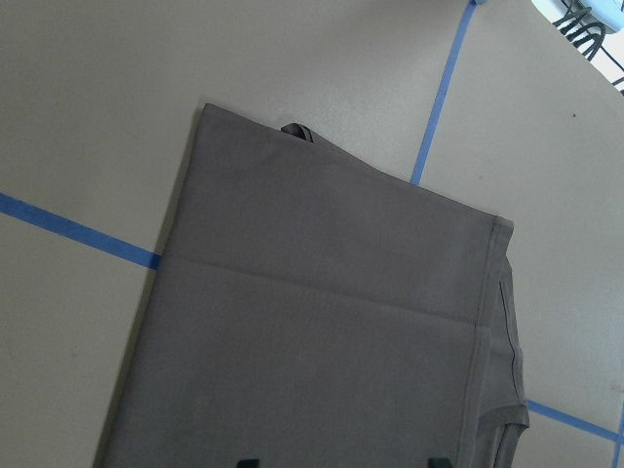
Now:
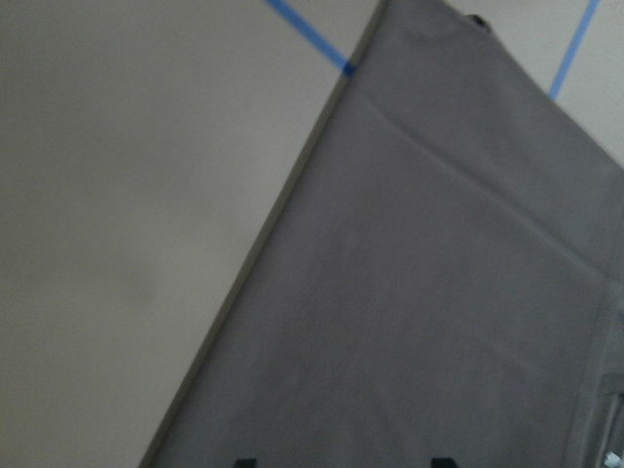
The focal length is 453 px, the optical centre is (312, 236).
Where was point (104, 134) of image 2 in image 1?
out of view
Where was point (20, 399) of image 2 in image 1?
out of view
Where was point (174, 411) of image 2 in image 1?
out of view
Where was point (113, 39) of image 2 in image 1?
out of view
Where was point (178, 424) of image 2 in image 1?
out of view
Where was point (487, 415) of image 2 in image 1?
out of view
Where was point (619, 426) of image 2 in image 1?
[503, 451]
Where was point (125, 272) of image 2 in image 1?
out of view
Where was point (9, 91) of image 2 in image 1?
out of view
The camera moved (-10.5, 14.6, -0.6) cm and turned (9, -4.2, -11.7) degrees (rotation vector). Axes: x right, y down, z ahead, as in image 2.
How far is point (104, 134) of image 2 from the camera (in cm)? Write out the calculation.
In image 1: out of view, so can't triangulate
Depth by eye ≈ 23.4 cm
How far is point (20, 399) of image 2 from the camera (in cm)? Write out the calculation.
In image 1: out of view, so can't triangulate
Depth by eye ≈ 21.0 cm
